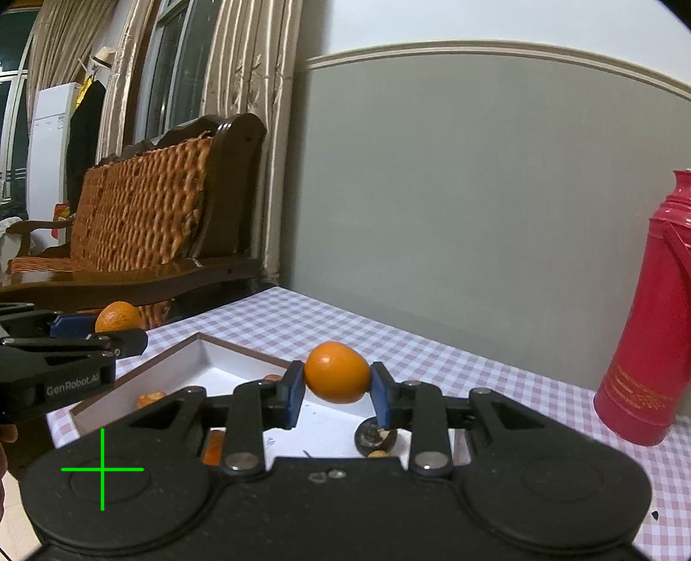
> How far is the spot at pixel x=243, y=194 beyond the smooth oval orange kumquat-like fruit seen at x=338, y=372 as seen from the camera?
roughly 558 millimeters
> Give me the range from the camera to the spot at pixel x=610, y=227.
roughly 363 millimeters
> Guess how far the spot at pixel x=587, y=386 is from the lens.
roughly 420 millimeters
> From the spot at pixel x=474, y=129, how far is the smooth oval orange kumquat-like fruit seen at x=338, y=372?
roughly 515 millimeters
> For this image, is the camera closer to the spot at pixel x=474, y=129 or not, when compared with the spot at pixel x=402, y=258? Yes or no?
yes
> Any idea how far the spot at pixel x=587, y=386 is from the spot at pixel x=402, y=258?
roughly 429 millimeters
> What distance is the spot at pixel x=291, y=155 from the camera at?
roughly 711 millimeters
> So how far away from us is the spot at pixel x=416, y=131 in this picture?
roughly 529 millimeters
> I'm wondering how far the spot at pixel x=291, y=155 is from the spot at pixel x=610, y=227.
roughly 677 millimeters
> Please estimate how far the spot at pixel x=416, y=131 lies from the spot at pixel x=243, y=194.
roughly 398 millimeters
